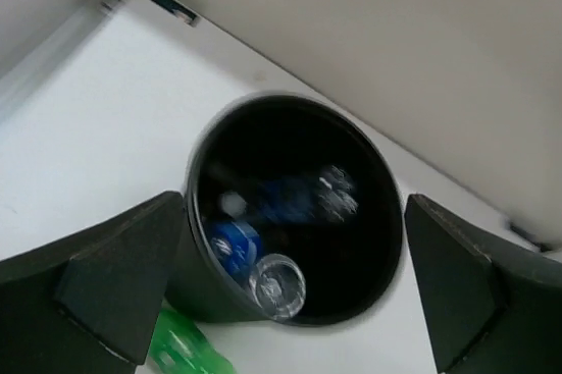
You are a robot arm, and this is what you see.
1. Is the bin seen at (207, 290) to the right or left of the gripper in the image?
Left.
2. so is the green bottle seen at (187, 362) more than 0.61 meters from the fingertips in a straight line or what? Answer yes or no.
No.
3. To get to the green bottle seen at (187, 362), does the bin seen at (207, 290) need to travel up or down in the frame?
Down.
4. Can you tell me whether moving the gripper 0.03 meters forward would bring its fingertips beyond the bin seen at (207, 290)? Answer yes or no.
No.
